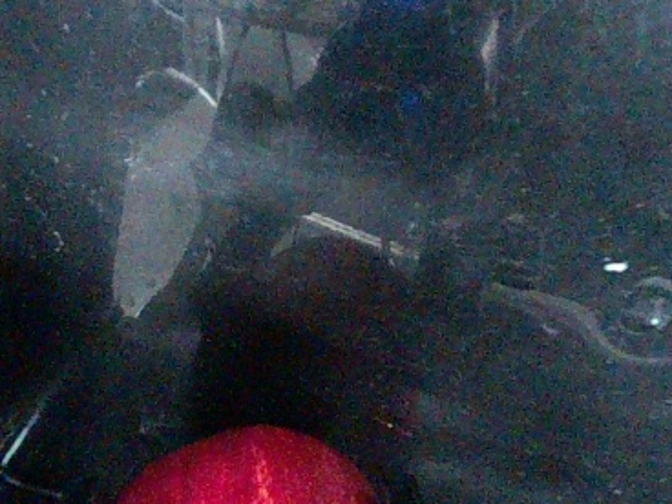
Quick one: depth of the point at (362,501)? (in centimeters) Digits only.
14.2
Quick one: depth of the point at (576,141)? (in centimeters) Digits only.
13.4
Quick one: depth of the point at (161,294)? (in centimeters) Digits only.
16.4
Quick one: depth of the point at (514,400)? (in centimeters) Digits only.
16.6
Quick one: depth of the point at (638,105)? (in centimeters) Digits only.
12.9
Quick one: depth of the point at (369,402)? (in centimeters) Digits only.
17.1
